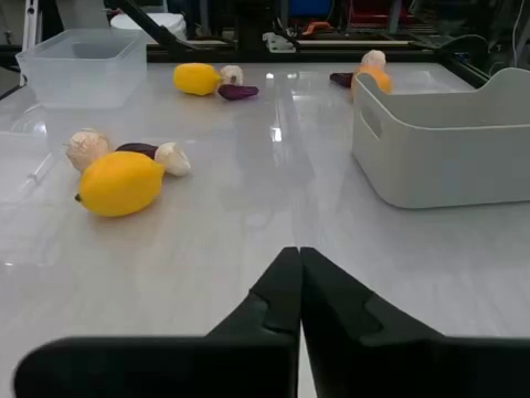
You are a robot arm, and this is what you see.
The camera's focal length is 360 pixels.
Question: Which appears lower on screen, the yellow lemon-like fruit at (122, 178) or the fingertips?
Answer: the fingertips

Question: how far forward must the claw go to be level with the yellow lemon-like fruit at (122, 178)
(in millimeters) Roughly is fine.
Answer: approximately 178 mm

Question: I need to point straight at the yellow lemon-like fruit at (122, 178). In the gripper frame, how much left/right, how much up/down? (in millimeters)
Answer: 126 mm left, 28 mm down

